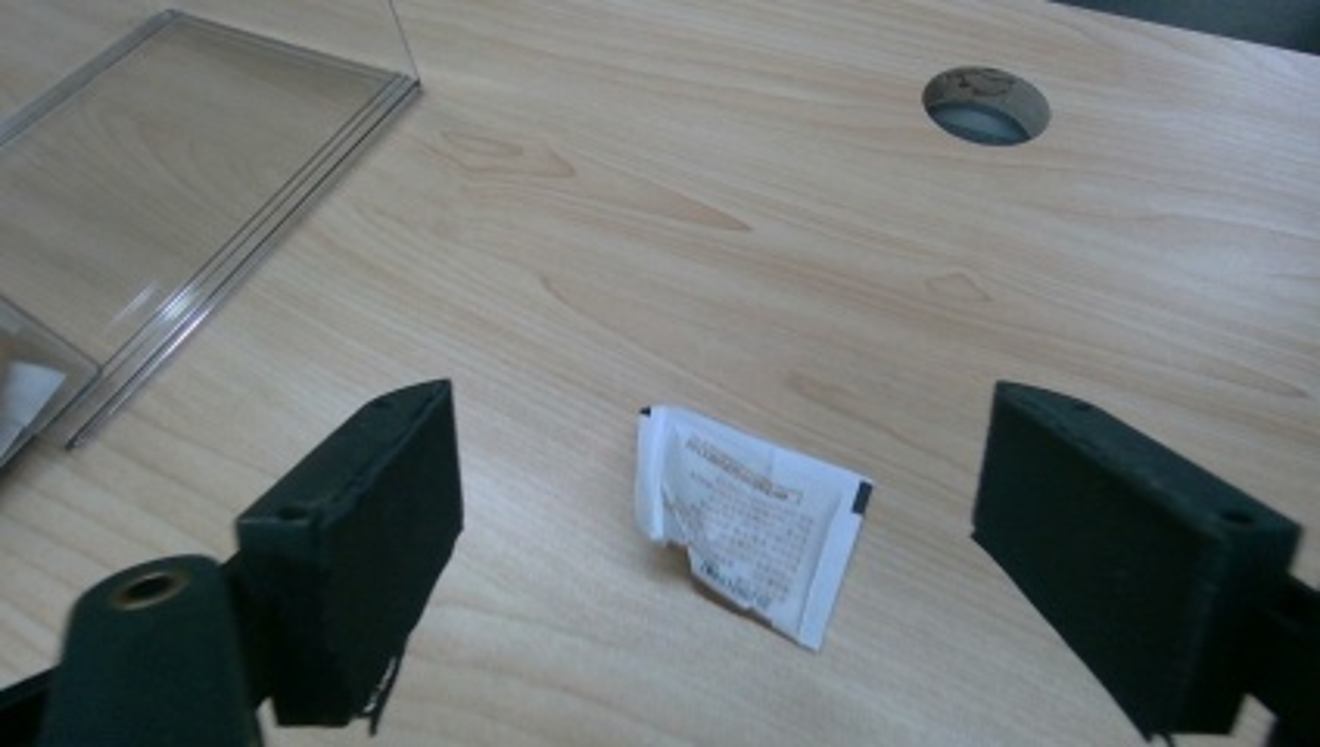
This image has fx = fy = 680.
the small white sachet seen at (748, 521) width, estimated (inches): 2.2
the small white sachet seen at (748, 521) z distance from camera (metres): 0.172
